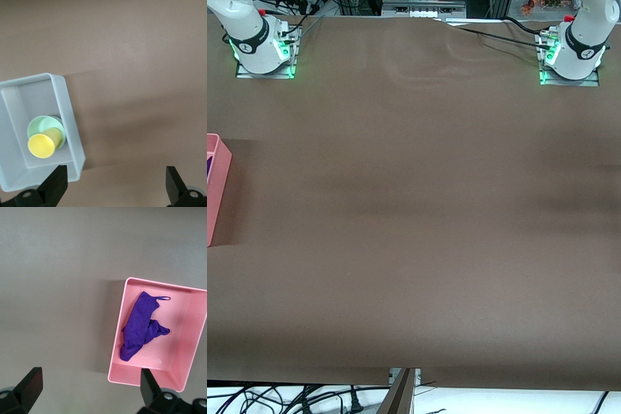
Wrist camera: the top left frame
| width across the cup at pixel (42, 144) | 98 millimeters |
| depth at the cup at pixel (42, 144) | 470 millimeters |
